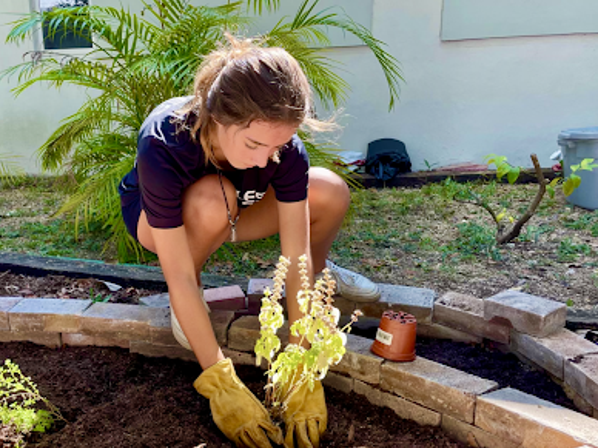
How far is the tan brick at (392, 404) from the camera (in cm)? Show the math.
Opposite edges: (352, 388), (440, 424)
Actual size ≈ 29.6 cm
Size in the image = √((440 − 352)² + (424 − 388)²) = 95 px
Focal length ≈ 630 px
Distance from the camera = focal length × actual size / size in the image = 630 × 29.6 / 95 = 196.3 cm
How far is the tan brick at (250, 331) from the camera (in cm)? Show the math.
Opposite edges: (227, 332), (288, 336)
Actual size ≈ 22.3 cm
Size in the image = √((288 − 227)² + (336 − 332)²) = 61 px
Distance from the camera = focal length × actual size / size in the image = 630 × 22.3 / 61 = 230.3 cm
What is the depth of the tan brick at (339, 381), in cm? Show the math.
Opposite edges: (324, 378), (353, 388)
Actual size ≈ 10.2 cm
Size in the image = √((353 − 324)² + (388 − 378)²) = 31 px
Distance from the camera = focal length × actual size / size in the image = 630 × 10.2 / 31 = 207.3 cm
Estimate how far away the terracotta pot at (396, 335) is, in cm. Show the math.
Opposite edges: (393, 310), (393, 361)
Actual size ≈ 16.0 cm
Size in the image = 361 − 310 = 51 px
Distance from the camera = focal length × actual size / size in the image = 630 × 16.0 / 51 = 197.6 cm
